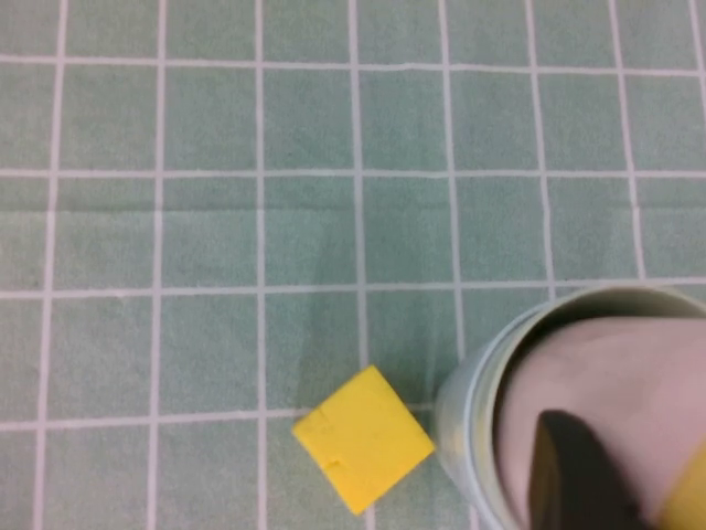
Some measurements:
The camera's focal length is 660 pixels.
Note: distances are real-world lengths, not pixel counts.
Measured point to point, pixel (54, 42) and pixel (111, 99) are 0.036 metres apart.
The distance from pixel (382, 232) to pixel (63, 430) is 0.151 metres.
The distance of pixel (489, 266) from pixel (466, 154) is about 0.053 metres.
